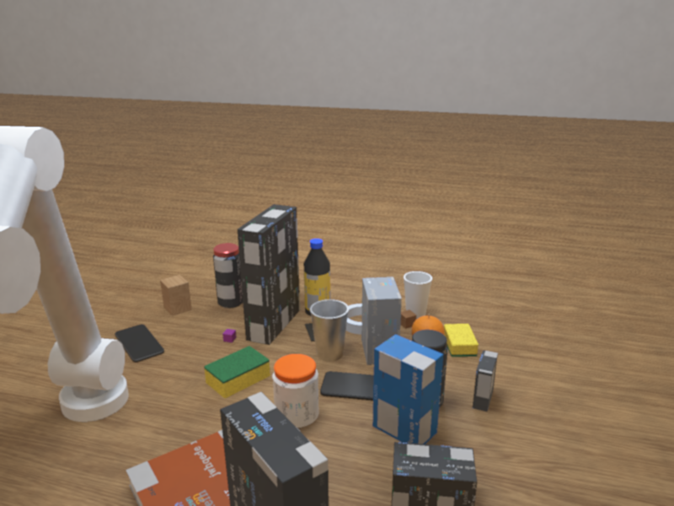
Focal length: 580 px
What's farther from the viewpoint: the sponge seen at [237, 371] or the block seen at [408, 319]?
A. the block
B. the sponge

A

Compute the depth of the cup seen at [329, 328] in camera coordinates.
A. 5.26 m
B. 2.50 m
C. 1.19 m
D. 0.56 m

C

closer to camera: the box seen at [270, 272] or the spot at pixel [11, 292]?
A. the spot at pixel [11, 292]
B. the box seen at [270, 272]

A

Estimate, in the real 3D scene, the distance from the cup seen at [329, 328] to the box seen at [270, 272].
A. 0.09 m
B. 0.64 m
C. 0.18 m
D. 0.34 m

C

